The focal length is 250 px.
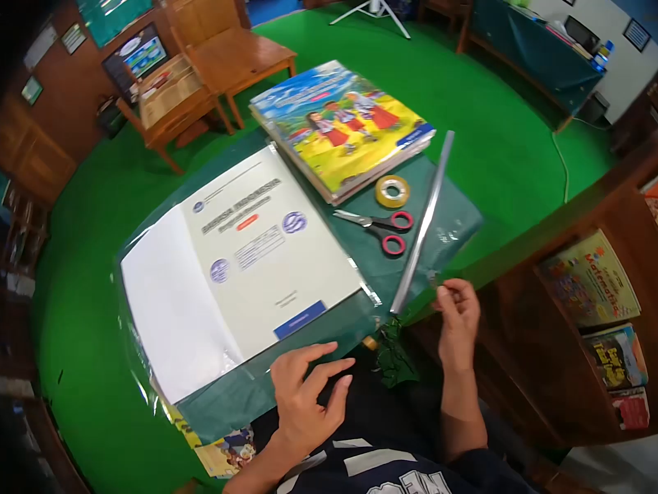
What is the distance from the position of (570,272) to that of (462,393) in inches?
13.45

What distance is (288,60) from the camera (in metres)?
1.105

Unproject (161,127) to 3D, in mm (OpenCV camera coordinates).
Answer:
(-870, -595, 969)

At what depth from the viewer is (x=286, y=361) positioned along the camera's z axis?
0.865ft

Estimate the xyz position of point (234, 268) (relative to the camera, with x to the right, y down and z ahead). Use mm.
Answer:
(-140, 31, 352)

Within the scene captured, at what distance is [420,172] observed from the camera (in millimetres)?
382

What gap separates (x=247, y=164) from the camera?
41.0cm

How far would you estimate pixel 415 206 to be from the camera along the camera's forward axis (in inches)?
14.13

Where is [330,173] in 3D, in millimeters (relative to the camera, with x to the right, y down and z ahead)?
(1, -104, 349)

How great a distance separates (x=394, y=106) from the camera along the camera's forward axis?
380 mm

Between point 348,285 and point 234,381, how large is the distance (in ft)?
0.721

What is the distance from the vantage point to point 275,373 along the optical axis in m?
0.270

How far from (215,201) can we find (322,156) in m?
0.194

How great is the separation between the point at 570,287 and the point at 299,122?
2.071 ft

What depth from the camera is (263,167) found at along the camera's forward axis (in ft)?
1.320

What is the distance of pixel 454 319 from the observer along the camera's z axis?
0.294m

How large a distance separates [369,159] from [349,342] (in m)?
0.259
